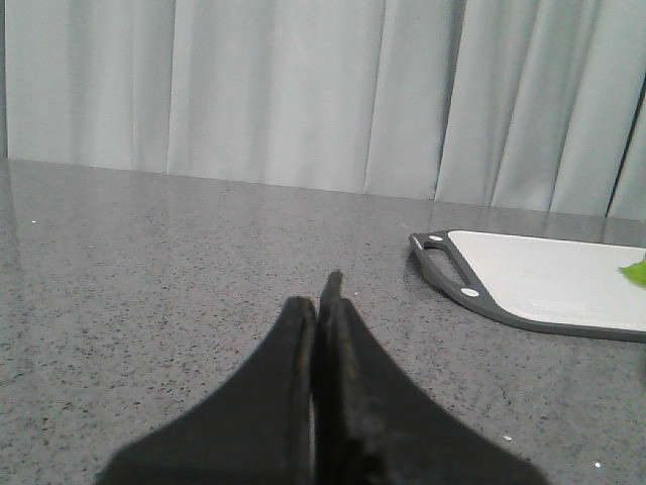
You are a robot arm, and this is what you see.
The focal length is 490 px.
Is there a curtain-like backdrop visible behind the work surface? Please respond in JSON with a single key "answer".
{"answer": "yes"}

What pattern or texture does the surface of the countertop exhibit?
The countertop has a fine, speckled grey texture.

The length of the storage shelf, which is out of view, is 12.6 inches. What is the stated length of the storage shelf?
12.6 inches

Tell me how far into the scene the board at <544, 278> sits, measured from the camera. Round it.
48 cm.

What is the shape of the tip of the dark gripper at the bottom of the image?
Tapered to a point

